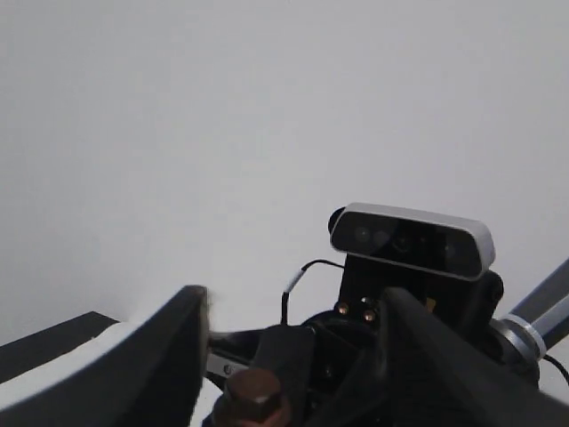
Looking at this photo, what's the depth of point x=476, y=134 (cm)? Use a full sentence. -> Point x=476, y=134 lies at roughly 63.0 cm from the camera.
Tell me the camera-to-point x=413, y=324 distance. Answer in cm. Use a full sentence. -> From the viewpoint of this photo, point x=413, y=324 is 9.4 cm away.
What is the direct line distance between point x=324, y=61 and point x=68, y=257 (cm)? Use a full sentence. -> The vector from point x=324, y=61 to point x=68, y=257 has a length of 59.9 cm.
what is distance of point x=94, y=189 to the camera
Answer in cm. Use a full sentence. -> Point x=94, y=189 is at a depth of 80.8 cm.
